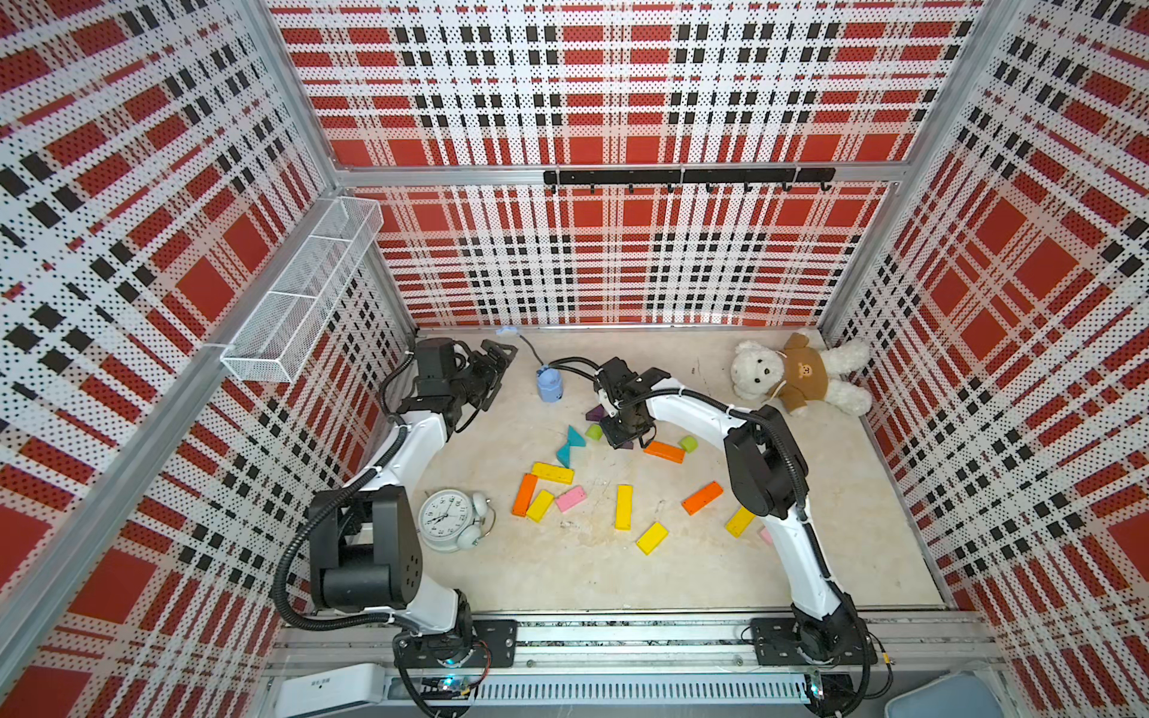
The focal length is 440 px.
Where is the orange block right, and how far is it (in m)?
(696, 501), 0.908 m
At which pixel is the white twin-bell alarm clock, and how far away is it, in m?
(453, 522), 0.847 m
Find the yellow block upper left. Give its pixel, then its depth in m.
(561, 475), 0.942 m
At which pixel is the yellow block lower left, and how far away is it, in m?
(543, 501), 0.909 m
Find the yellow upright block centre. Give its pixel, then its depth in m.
(625, 520), 0.882 m
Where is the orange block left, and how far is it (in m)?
(528, 486), 0.935 m
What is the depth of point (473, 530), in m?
0.843
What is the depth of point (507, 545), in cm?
85.6
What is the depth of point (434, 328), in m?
1.279
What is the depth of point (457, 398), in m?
0.695
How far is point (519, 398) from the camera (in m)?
1.093
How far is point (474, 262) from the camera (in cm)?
111.8
